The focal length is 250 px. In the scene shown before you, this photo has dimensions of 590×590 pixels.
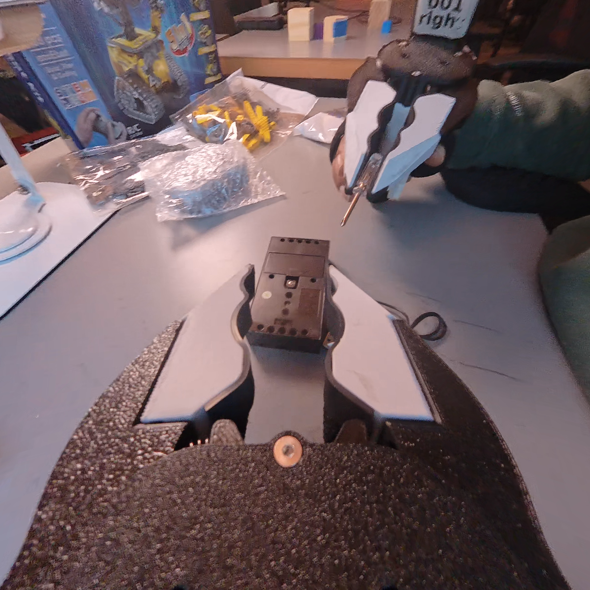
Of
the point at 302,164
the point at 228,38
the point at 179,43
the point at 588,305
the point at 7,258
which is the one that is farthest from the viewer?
the point at 228,38

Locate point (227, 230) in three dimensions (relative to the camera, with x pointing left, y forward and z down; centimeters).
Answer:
(7.7, 28.5, -7.5)

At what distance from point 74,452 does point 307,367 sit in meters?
0.145

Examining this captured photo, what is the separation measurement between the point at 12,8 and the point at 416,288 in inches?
17.25

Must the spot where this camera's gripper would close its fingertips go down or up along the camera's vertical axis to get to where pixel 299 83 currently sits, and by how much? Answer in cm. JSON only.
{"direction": "up", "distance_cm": 45.4}

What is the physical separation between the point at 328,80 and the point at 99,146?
464mm

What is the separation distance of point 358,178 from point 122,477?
17.7 centimetres

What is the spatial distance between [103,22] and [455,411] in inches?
22.72

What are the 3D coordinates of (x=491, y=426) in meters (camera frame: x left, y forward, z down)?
(-0.048, 0.061, 0.032)

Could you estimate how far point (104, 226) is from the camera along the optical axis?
0.295m

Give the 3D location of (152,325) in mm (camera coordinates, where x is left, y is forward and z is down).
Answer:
(122, 211, 26)

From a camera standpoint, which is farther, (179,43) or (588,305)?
(179,43)

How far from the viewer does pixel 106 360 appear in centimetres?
19.4

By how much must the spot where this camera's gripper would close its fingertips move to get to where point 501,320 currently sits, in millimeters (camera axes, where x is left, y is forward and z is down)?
(-169, 50, 35)

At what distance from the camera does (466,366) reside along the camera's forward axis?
0.595ft

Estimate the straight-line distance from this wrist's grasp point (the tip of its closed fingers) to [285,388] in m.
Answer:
0.085

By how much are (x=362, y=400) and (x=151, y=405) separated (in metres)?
0.056

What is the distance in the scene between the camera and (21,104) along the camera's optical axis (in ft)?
5.117

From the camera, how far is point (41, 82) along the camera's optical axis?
322mm

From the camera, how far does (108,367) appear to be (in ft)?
0.625

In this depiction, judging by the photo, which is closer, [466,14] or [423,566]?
[423,566]

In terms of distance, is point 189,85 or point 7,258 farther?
point 189,85

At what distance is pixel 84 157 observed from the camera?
1.154 ft

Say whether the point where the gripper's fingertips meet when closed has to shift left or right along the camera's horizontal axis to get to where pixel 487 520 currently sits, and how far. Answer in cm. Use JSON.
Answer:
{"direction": "right", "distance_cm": 3.6}

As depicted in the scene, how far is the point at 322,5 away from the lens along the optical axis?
1.007m

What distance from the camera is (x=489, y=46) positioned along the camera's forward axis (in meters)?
3.188

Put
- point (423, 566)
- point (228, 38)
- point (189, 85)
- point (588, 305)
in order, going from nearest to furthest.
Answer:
point (423, 566) → point (588, 305) → point (189, 85) → point (228, 38)
